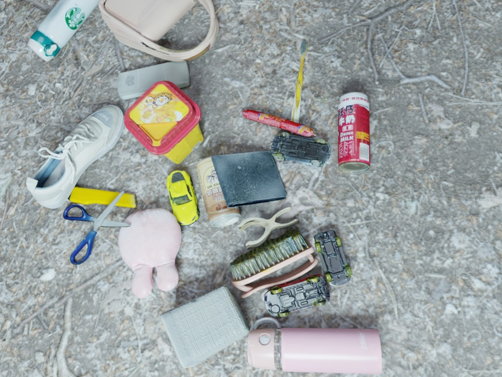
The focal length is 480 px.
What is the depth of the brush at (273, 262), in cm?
79.4
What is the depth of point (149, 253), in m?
0.819
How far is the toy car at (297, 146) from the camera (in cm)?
85.4
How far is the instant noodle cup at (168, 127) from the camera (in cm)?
87.3
